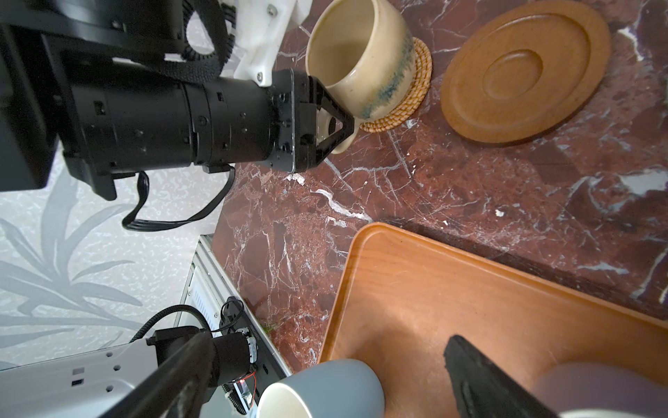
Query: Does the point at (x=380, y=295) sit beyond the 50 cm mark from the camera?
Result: no
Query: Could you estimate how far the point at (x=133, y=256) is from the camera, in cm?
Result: 52.2 cm
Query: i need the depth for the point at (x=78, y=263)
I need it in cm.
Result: 46.4 cm
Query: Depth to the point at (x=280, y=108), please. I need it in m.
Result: 0.167 m
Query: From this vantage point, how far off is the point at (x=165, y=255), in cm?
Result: 56.7 cm
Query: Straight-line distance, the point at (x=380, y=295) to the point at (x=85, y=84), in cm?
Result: 26.6 cm
